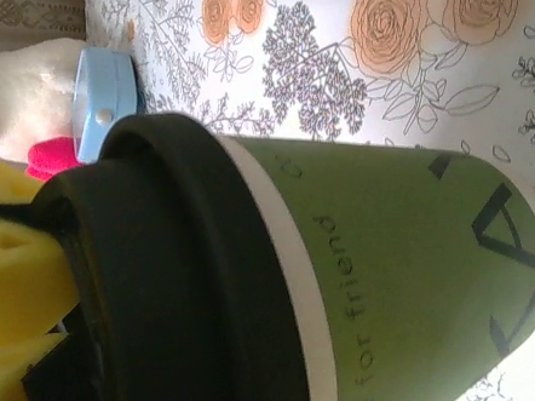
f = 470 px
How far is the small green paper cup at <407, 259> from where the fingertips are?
Distance is 2.7 centimeters.

